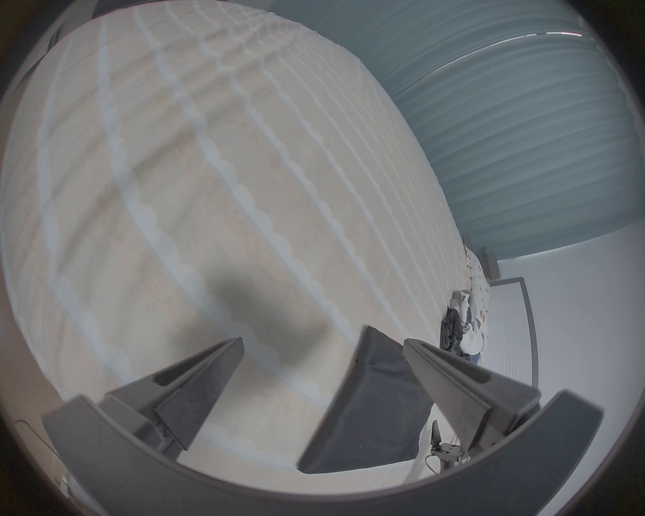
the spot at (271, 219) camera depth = 6.2in
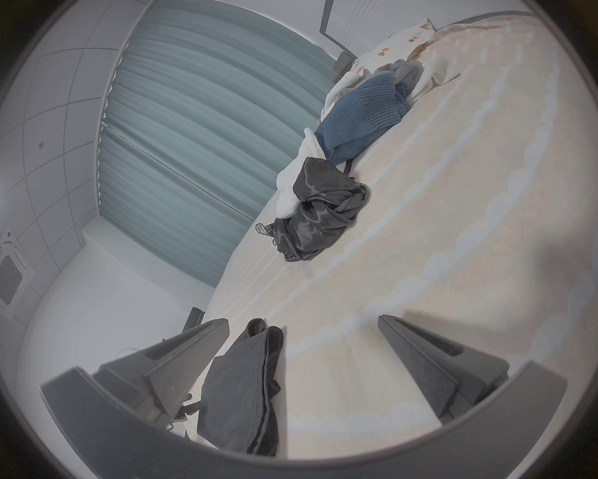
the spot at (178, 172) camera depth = 56.2in
